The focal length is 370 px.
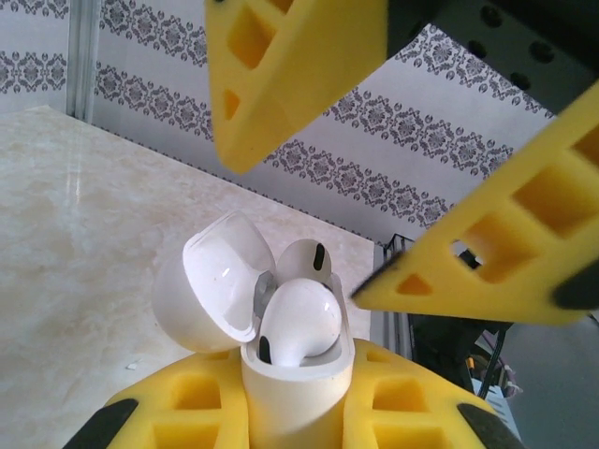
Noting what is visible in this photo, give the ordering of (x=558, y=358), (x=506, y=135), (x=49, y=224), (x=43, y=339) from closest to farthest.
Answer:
(x=43, y=339), (x=49, y=224), (x=558, y=358), (x=506, y=135)

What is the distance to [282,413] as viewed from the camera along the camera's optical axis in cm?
6.3

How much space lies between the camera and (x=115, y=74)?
0.75 meters

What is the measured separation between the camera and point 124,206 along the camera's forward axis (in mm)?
523

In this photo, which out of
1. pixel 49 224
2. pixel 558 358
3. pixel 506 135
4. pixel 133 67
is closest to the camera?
pixel 49 224

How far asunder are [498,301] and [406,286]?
0.053 feet

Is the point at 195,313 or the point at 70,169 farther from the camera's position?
the point at 70,169

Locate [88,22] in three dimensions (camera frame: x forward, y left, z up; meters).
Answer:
(0.712, 0.401, 0.400)

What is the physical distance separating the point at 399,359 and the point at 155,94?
0.80 meters

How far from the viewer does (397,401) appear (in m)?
0.07

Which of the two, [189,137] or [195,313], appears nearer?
[195,313]

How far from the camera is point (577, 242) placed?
0.186 ft

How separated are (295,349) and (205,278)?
2.1 centimetres

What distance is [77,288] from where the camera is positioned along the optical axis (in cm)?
37.0

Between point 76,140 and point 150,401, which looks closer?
point 150,401

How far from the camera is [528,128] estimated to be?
2.063ft

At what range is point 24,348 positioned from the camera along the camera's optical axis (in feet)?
0.98

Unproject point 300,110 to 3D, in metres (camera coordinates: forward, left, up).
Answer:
(0.097, -0.002, 0.031)

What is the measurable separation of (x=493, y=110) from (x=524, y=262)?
67.7cm

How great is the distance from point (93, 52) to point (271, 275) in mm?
843

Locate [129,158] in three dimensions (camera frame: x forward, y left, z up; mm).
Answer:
(655, 292, 123)

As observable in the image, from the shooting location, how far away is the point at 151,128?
0.78 m

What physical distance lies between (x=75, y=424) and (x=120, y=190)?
1.204 ft
